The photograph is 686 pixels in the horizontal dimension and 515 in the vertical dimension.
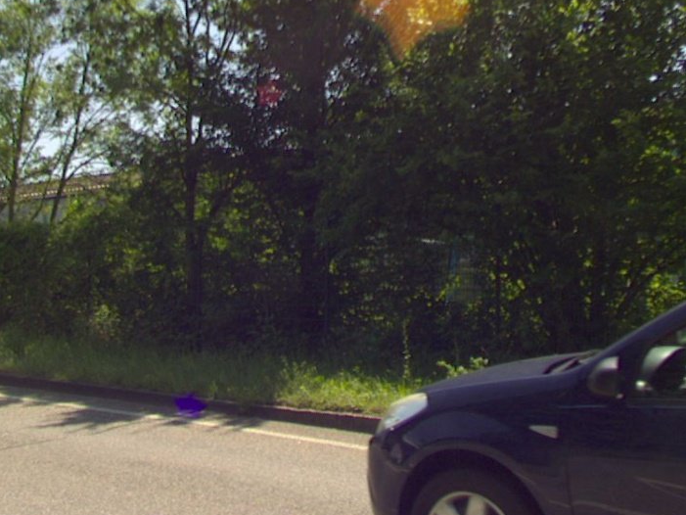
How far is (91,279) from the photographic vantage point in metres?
16.0

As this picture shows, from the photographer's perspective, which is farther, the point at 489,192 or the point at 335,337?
the point at 335,337

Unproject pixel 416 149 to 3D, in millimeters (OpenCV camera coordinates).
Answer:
(875, -1289, 12110)

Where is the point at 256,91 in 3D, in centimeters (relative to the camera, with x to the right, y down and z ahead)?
(-122, -226, 1360)

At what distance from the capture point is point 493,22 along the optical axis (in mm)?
12353

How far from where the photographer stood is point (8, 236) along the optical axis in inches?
683

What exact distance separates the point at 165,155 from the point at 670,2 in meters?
7.69

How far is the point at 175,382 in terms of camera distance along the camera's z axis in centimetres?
1020

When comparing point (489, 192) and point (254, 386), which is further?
point (489, 192)

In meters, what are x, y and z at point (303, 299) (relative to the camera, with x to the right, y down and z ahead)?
(-0.62, 0.61, 14.88)

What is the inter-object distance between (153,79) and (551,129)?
771 centimetres

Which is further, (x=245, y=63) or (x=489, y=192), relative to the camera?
(x=245, y=63)

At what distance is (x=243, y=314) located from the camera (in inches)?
570

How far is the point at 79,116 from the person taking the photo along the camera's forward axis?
1875 centimetres

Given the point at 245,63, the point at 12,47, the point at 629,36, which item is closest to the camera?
the point at 629,36

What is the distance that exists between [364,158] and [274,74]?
2.04m

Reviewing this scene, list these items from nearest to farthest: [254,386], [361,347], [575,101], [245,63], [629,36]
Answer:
1. [254,386]
2. [629,36]
3. [575,101]
4. [361,347]
5. [245,63]

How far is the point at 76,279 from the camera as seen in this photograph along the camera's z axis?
16354 millimetres

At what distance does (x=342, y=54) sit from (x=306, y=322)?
4.04 meters

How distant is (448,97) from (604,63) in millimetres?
1856

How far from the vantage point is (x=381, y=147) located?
12.2 metres

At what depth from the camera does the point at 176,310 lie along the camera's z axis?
604 inches

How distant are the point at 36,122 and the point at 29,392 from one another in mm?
11129
